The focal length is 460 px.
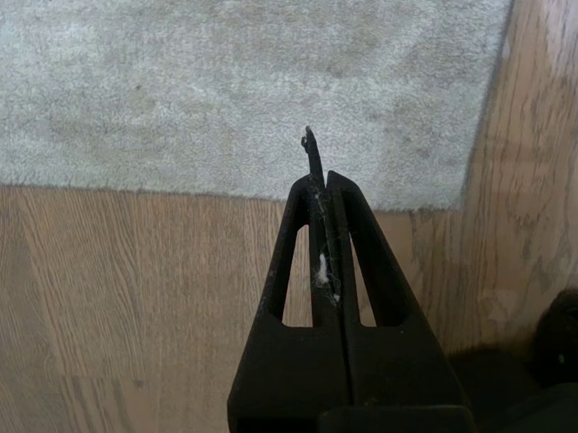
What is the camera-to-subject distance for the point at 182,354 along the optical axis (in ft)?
1.93

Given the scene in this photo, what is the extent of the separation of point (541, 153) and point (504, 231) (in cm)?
9.2

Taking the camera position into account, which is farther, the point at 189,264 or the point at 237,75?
the point at 189,264

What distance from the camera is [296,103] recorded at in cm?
43.6

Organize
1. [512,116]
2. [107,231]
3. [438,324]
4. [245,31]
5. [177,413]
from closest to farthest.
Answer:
[245,31]
[512,116]
[107,231]
[438,324]
[177,413]

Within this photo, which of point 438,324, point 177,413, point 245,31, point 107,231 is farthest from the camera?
point 177,413

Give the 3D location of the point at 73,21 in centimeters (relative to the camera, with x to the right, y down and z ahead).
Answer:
(-19.9, -17.9, 41.0)

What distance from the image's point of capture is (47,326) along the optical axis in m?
0.58

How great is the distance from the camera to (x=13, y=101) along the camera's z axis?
0.44 metres

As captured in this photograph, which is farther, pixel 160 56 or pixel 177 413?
pixel 177 413

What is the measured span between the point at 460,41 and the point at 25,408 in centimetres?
73.6

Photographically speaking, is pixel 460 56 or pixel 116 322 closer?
pixel 460 56

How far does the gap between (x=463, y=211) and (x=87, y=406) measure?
1.876 ft

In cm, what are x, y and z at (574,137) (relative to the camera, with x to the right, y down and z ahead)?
(29.0, -8.0, 45.6)

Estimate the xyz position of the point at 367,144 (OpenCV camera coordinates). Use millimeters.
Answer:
(77, -71, 447)

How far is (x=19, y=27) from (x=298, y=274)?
37.6cm

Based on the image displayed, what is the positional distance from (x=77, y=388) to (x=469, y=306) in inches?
21.13

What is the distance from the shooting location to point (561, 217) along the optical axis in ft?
1.62

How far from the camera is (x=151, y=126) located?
1.477 feet

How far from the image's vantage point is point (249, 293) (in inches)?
21.46

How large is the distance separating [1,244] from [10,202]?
6.2cm

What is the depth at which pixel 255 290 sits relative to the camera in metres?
0.54

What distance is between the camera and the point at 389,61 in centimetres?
41.6
